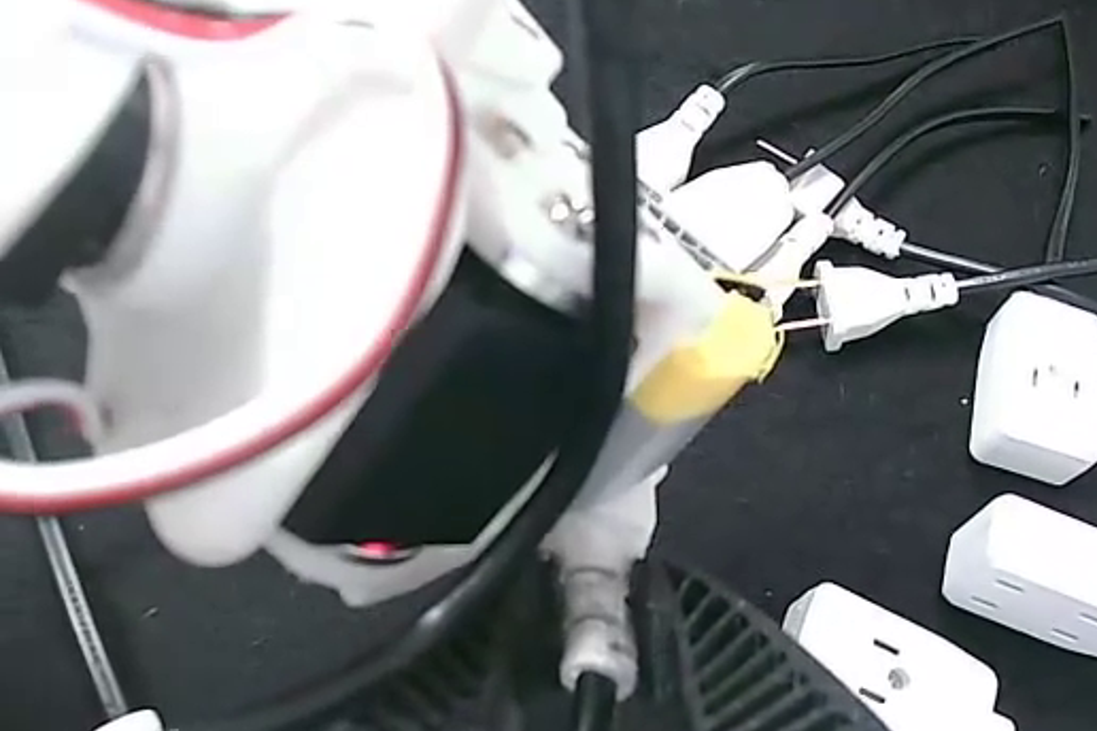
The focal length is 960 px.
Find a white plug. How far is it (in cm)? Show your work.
Pixel: (1032, 570)
Endpoints: (1047, 640), (1092, 525)
Span in pixels = √((1092 − 1047)² + (640 − 525)²) = 123 px
Real span ≈ 3.1 cm
Distance = focal length × real span / span in pixels = 960 × 3.1 / 123 = 24.2 cm
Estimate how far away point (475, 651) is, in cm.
10.5
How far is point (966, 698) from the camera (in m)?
0.218
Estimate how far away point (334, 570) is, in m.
0.093
